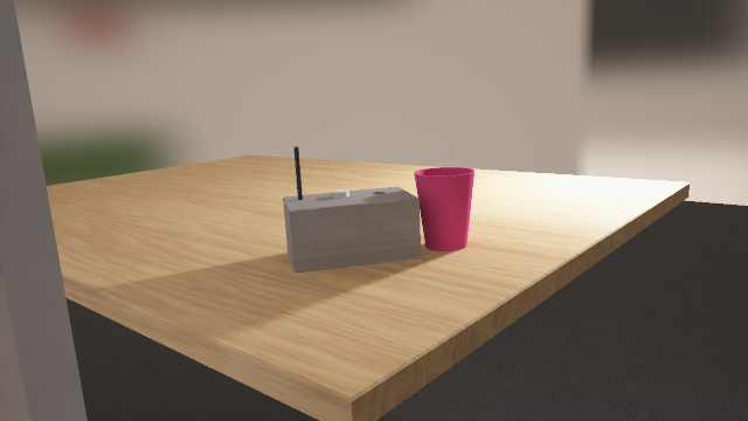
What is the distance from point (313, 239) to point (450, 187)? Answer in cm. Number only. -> 17.3
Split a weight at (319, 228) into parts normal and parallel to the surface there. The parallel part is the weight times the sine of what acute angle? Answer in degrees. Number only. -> 90
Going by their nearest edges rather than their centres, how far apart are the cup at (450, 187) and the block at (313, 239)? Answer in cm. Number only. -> 1.1
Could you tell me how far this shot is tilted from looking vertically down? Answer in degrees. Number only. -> 78
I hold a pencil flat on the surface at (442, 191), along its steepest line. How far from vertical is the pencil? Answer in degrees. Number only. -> 7
